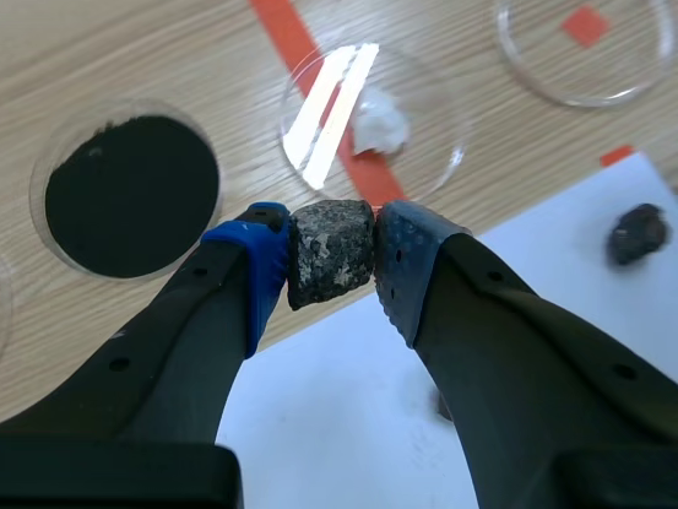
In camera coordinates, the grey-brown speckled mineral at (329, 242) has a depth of 137 mm.
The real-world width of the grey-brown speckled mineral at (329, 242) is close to 26 mm.
